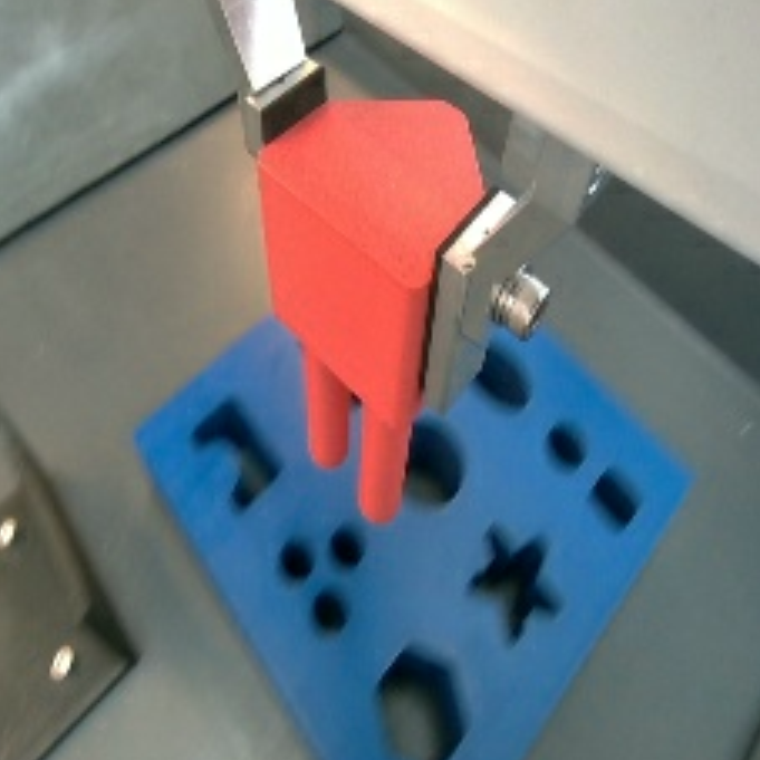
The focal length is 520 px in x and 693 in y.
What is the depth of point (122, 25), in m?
0.45
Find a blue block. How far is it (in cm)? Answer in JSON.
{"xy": [457, 627], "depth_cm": 25.6}
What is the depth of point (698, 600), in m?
0.31
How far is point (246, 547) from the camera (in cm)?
27.1
